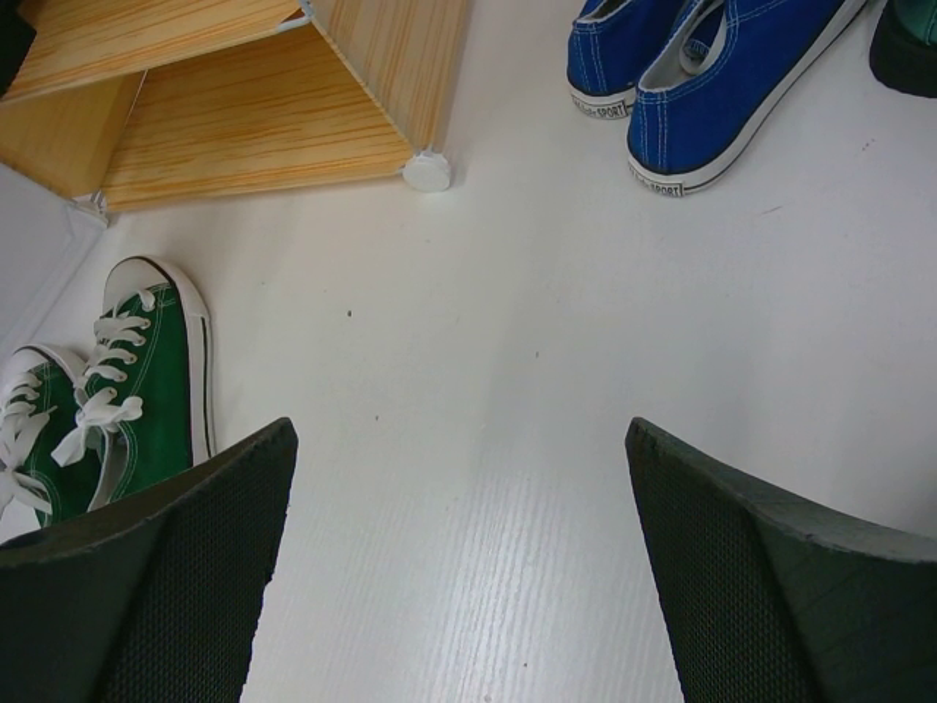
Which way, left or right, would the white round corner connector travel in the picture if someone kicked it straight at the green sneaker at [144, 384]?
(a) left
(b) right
a
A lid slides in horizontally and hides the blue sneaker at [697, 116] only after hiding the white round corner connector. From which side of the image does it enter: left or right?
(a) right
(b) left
b
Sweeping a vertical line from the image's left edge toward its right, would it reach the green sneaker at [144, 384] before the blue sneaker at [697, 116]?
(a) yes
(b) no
a
